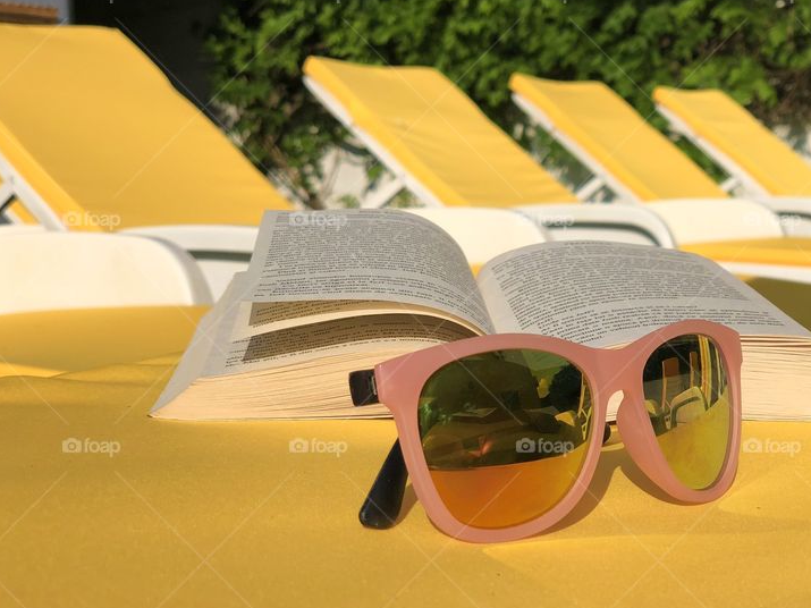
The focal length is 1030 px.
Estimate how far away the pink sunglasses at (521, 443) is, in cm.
66.7
